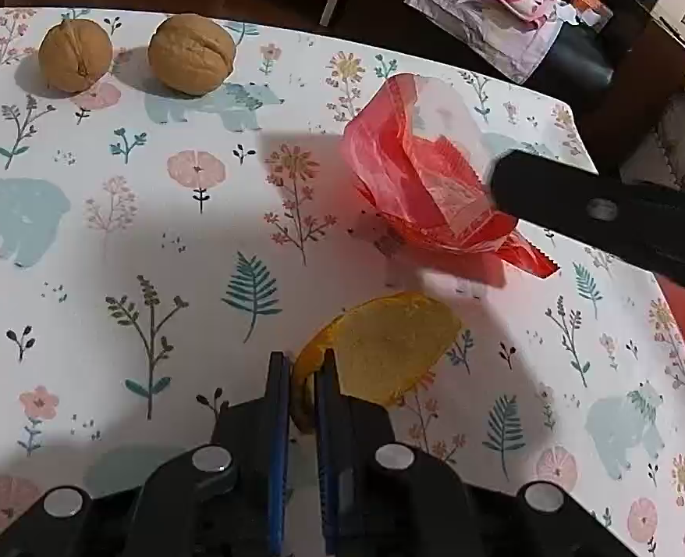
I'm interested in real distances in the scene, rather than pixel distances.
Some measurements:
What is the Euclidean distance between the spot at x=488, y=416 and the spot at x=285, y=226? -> 10.3 cm
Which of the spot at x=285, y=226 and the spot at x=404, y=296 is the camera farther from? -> The spot at x=285, y=226
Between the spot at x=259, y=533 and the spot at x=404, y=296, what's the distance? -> 9.4 cm
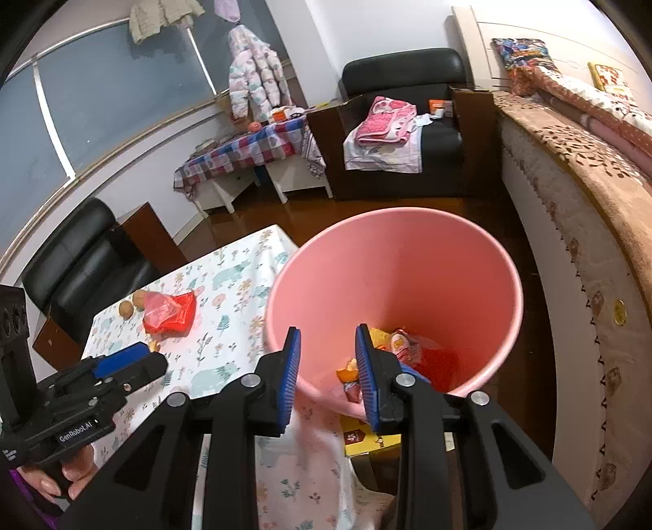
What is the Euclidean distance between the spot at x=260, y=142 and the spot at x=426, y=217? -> 132.2 cm
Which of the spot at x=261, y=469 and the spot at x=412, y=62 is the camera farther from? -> The spot at x=412, y=62
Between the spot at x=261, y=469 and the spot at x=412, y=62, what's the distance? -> 174.8 cm
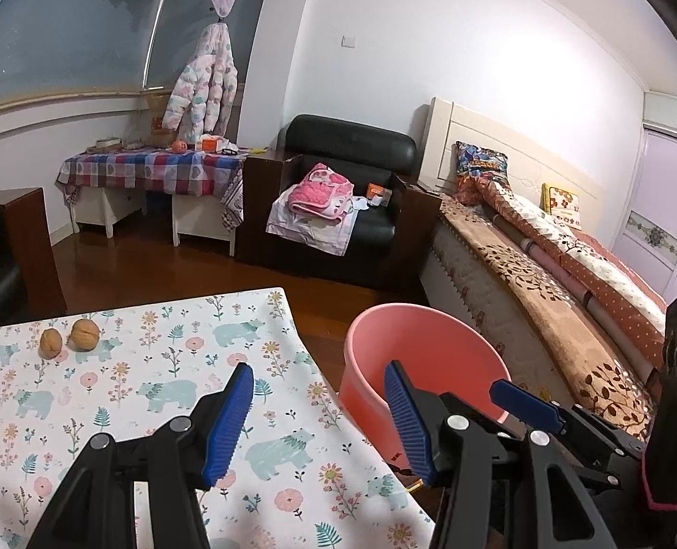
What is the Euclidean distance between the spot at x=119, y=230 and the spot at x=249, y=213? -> 103.6 cm
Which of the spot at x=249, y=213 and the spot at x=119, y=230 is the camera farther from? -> The spot at x=119, y=230
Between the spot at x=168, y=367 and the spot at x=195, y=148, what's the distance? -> 143.6 cm
